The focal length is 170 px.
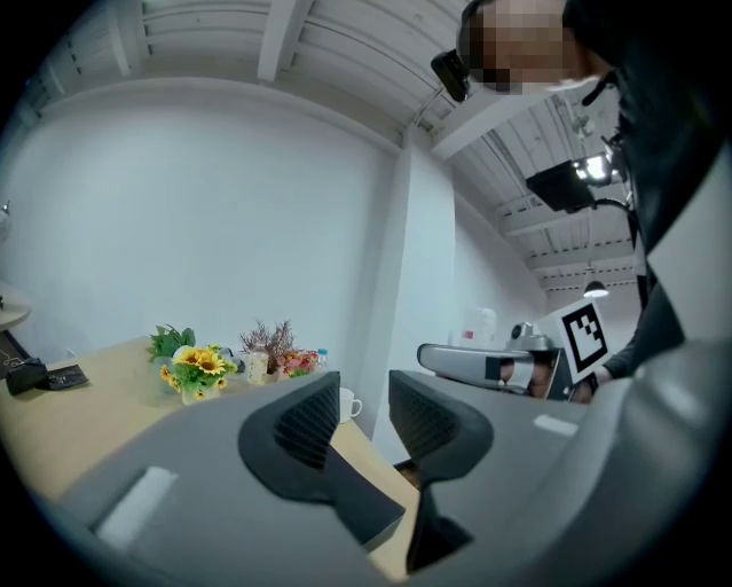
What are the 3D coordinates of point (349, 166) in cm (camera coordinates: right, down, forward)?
(-12.4, -98.0, 115.6)

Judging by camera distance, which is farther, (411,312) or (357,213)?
(357,213)

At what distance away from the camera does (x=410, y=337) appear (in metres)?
1.002

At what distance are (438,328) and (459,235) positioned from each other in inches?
51.04

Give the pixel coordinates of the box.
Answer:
(363, 505)

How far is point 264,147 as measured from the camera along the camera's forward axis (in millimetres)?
852

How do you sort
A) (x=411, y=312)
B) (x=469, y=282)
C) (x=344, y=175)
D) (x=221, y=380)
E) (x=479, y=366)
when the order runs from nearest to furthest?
(x=479, y=366), (x=221, y=380), (x=411, y=312), (x=344, y=175), (x=469, y=282)

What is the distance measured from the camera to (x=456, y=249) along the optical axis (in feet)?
5.744

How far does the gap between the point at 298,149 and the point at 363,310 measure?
1239 mm

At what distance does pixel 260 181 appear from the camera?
2.817 ft

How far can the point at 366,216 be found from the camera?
119.9cm

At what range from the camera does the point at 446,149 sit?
49.51 inches

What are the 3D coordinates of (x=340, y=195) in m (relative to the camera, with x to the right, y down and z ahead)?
(-0.177, -0.691, 1.114)

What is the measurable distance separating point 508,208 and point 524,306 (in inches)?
81.38

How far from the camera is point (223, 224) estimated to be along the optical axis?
2.517 feet

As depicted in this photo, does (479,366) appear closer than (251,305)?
Yes

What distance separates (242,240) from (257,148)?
66.9cm

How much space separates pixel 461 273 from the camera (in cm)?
176.2
